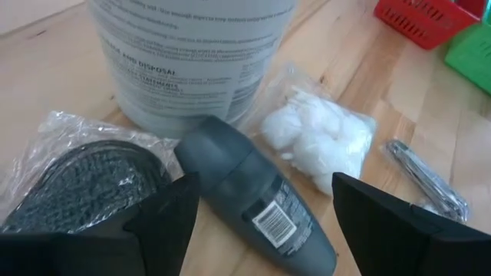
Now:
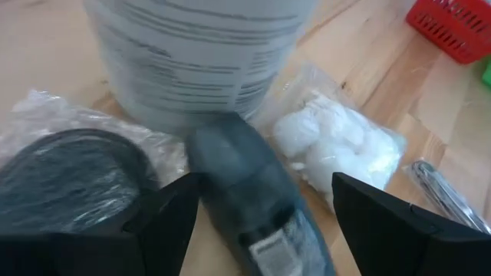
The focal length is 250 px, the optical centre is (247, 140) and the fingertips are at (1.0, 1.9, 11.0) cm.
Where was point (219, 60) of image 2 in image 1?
[215, 74]
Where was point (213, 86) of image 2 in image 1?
[210, 94]
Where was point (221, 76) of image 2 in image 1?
[216, 86]
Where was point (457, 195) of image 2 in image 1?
[427, 167]
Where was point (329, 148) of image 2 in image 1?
[311, 137]
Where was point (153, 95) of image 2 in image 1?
[160, 105]
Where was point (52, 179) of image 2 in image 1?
[82, 184]
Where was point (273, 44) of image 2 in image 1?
[257, 57]
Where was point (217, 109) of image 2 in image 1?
[214, 112]
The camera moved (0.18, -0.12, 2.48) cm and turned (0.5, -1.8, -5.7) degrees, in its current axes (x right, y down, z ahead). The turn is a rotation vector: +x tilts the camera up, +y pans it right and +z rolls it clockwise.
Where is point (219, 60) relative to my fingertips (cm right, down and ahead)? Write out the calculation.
In image 1: (215, 74)
Lens distortion: small
Without the rotation = (215, 74) rotated by (-0.5, 1.8, 5.7) degrees = (230, 74)
Shift in y = 74 - 60 = 14 px
Pixels from centre = 74 - 140 = -66 px
Depth = (focal length · move down - pixels from centre · move ahead) / shift = (250 · (-0.12) - (-66) · 2.48) / 14 = (-30 - (-163.68)) / 14 = 133.68 / 14 = 9.5 cm
Right of the camera = (x - centre x) · depth / focal length = (219 - 247) · 9.5 / 250 = -1.1 cm
Down from the camera = (y - centre y) · depth / focal length = (60 - 140) · 9.5 / 250 = -3.0 cm
Offset = (right, down, depth) - fingertips = (-1.1, -3.0, 9.5) - (1.0, 1.9, 11.0) = (-2.1, -4.9, -1.5) cm
Would the fingertips close on that exact spot? no
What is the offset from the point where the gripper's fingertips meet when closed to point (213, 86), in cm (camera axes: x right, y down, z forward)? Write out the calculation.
In image 1: (210, 94)
Lens distortion: small
Without the rotation = (210, 94) rotated by (-0.5, 1.8, 5.7) degrees = (223, 93)
Shift in x = 223 - 213 = 10 px
Pixels from centre = 223 - 247 = -24 px
Depth = (focal length · move right - pixels from centre · move ahead) / shift = (250 · 0.18 - (-24) · 2.48) / 10 = (45 - (-59.52)) / 10 = 104.52 / 10 = 10.5 cm
Right of the camera = (x - centre x) · depth / focal length = (213 - 247) · 10.5 / 250 = -1.4 cm
Down from the camera = (y - centre y) · depth / focal length = (86 - 140) · 10.5 / 250 = -2.3 cm
Offset = (right, down, depth) - fingertips = (-1.4, -2.3, 10.5) - (1.0, 1.9, 11.0) = (-2.4, -4.2, -0.5) cm
Would the fingertips close on that exact spot? no
